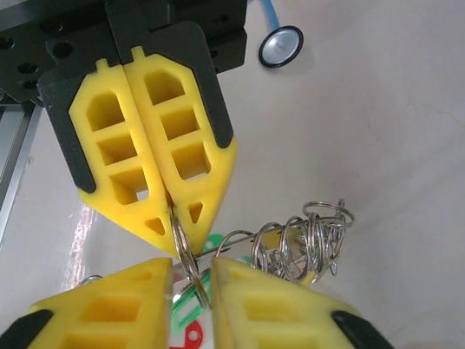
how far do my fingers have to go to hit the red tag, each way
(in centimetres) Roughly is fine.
0 cm right / 13 cm down / 8 cm forward
